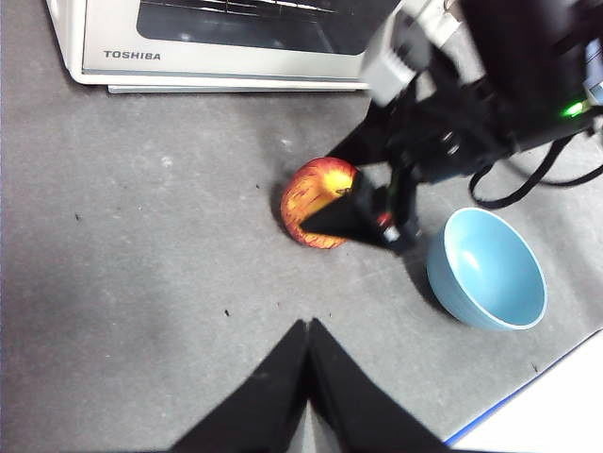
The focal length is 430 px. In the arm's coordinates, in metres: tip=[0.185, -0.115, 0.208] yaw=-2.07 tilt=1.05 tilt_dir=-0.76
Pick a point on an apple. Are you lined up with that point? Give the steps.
Apple: pixel (317, 200)
Where the gripper would land, going straight down: (184, 446)
Error right in the image ≈ 0.064 m
Error up in the image ≈ 0.168 m
Image right, in the arm's axes = (cos(yaw), sin(yaw)) = (cos(-2.07), sin(-2.07)) = (-0.479, -0.878)
Image up, in the arm's axes = (-sin(yaw), cos(yaw)) = (0.878, -0.479)
Move = error right × image right + error up × image up = 0.064 × (-0.479, -0.878) + 0.168 × (0.878, -0.479) = (0.117, -0.137) m
Goal = tip + move = (0.185, -0.115) + (0.117, -0.137) = (0.302, -0.252) m
Distance to move = √(0.117² + (-0.137)²) = 0.180 m
Lined up (within 0.02 m)? 0.180 ≥ 0.02, so no
